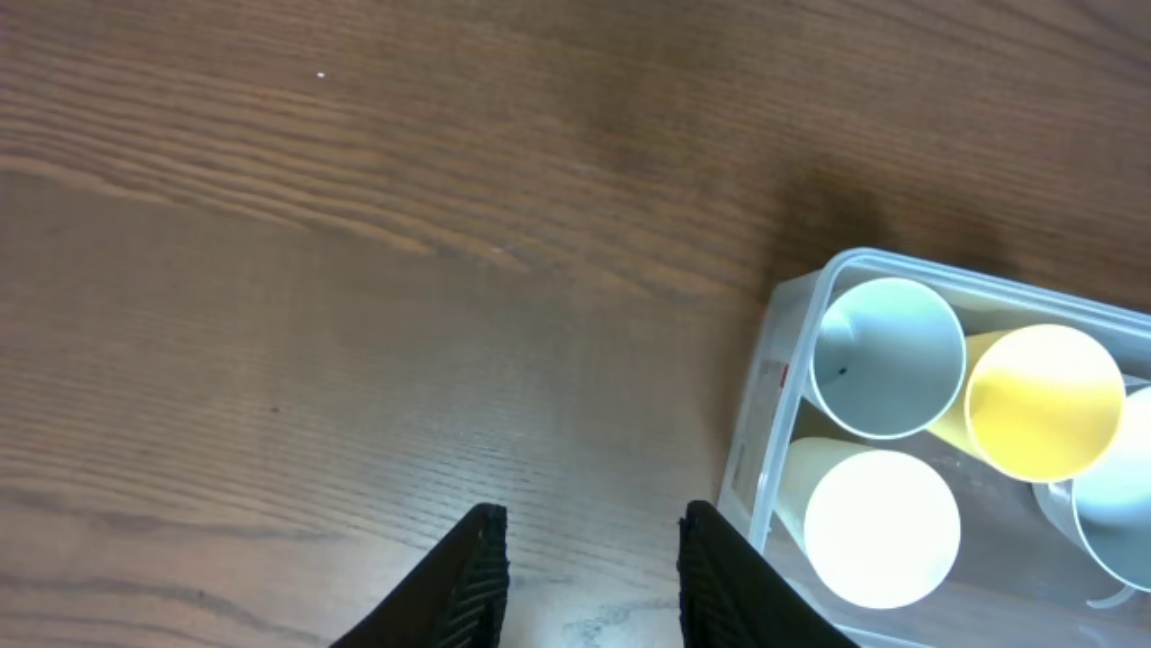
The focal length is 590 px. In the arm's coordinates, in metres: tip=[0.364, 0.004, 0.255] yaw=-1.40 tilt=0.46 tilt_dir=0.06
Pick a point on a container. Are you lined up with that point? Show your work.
Container: pixel (1017, 591)
Where the gripper would land: (554, 379)
Offset right in the picture: about 0.303 m
Offset up in the picture: about -0.137 m
Picture right, in the arm's axes = (cos(yaw), sin(yaw)) = (cos(-1.40), sin(-1.40)) = (0.170, -0.985)
Picture up, in the arm's axes = (-sin(yaw), cos(yaw)) = (0.985, 0.170)
Move = offset right * picture right + offset up * picture up = 0.303 * (0.170, -0.985) + (-0.137) * (0.985, 0.170) = (-0.083, -0.322) m
Goal = tip + move = (0.364, 0.004) + (-0.083, -0.322) = (0.281, -0.318) m
Distance to move = sqrt((-0.083)^2 + (-0.322)^2) = 0.333 m
Lined up (within 0.02 m)? 0.333 >= 0.02, so no
